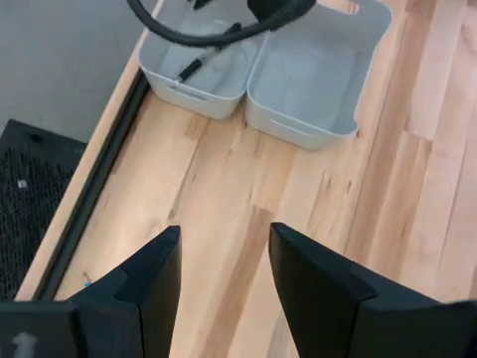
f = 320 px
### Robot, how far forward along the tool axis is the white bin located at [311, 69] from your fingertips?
403 millimeters.

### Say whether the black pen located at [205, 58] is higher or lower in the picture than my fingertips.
Higher.

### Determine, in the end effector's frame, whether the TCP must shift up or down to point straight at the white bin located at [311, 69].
Up.

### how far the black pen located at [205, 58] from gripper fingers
411 millimeters.

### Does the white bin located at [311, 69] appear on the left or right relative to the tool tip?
Right.

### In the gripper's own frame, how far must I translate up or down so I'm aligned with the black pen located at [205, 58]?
Up 65 millimeters.

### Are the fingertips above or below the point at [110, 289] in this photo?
Above.

